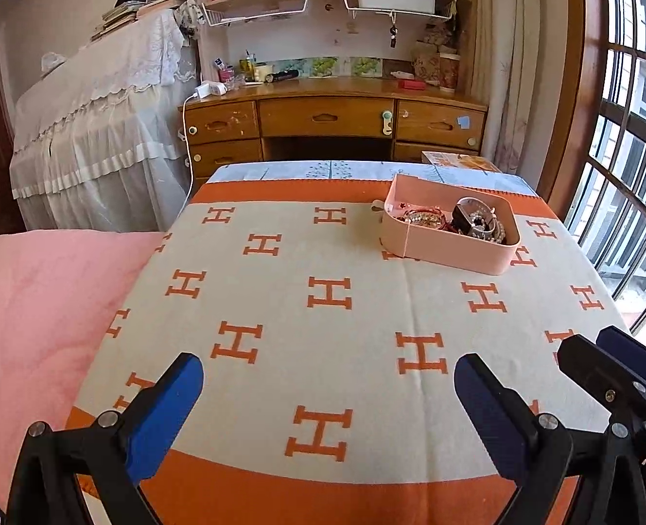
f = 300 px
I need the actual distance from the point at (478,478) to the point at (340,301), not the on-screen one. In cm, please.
approx 21.7cm
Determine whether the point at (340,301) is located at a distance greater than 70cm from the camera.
no
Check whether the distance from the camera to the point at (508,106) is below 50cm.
no
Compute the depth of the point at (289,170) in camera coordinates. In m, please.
Around 0.559m.
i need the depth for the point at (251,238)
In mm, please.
Looks like 396mm.
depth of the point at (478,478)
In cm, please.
16.2cm, roughly.
